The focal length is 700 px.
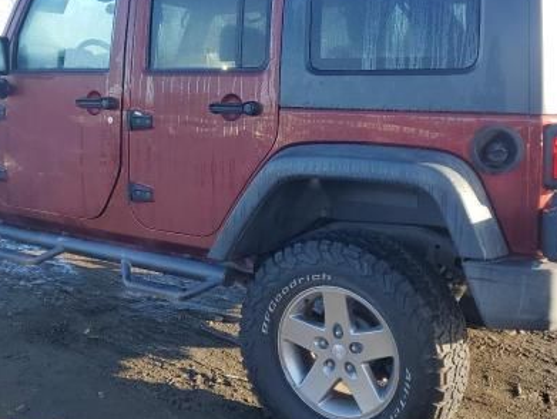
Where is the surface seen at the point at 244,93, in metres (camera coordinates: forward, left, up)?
(3.19, 0.16, 0.54)

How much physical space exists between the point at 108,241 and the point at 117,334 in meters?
0.69

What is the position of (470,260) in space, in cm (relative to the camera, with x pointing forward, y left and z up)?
(265, -72, -19)

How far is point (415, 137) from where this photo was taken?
9.09 feet

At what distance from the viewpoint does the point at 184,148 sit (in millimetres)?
3404

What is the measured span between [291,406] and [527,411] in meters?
1.16

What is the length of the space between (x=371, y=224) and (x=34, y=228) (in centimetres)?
224

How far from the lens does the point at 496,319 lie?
104 inches

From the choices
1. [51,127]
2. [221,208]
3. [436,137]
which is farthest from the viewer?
[51,127]

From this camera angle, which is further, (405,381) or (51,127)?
(51,127)

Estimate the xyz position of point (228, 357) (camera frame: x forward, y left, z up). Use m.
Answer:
(3.97, 0.28, -0.82)

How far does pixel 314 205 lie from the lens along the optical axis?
10.6 ft

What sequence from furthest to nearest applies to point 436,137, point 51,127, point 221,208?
point 51,127, point 221,208, point 436,137

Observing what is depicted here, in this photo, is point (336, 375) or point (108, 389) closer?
point (336, 375)

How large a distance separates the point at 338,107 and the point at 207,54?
795 mm

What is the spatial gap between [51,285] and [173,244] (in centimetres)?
200

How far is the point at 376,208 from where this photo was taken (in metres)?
3.08

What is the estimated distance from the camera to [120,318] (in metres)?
4.55

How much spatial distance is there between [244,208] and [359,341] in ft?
2.50

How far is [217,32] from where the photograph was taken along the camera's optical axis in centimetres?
334

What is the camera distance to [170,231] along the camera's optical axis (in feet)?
11.7

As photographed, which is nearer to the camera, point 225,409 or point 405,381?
point 405,381

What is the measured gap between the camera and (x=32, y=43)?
163 inches
